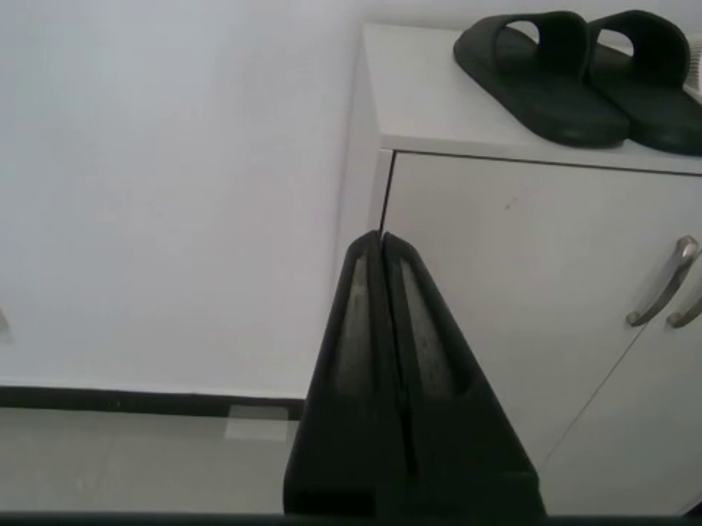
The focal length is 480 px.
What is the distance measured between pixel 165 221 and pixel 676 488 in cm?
71.5

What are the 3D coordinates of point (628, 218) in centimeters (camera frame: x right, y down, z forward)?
(17.9, -2.9, 30.9)

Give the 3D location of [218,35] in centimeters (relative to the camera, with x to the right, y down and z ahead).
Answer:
(-13.3, -22.8, 47.4)

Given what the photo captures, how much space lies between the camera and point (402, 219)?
0.294 metres

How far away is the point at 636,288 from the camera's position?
350 mm

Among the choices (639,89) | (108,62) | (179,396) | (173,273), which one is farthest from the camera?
(179,396)

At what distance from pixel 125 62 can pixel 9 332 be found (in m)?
0.480

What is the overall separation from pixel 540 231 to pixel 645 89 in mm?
130

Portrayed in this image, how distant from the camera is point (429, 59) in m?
0.378

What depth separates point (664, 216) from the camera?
310mm

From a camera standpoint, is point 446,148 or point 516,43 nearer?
point 446,148

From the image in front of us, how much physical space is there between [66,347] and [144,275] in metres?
0.213

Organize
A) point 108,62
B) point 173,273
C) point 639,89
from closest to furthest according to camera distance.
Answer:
point 639,89 → point 108,62 → point 173,273

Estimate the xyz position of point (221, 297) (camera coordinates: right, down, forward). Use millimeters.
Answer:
(-186, 49, 676)

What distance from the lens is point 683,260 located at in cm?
32.3

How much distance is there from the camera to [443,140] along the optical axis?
0.263m

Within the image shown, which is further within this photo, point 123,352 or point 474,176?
point 123,352

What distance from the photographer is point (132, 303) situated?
0.678m

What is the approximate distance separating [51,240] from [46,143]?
13.8cm

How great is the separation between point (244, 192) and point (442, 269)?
32.7cm

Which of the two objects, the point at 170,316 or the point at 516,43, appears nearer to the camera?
the point at 516,43

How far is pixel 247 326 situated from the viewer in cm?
71.7

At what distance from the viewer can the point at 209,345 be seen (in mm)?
740
